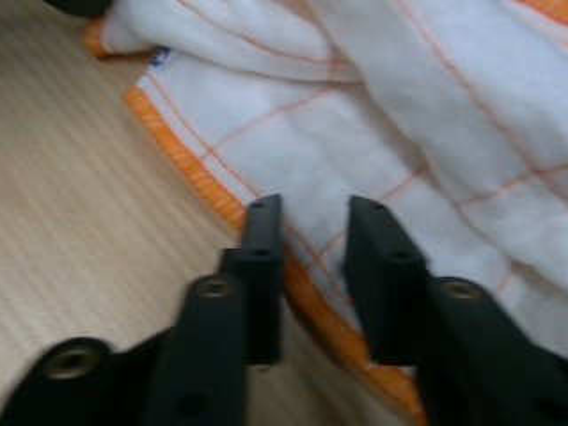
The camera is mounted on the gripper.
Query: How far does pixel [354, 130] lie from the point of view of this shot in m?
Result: 0.113
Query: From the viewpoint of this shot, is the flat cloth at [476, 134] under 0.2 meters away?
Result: Yes
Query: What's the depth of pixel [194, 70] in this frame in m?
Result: 0.117
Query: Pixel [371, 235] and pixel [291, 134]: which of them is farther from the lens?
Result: pixel [291, 134]
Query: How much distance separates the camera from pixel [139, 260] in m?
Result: 0.109
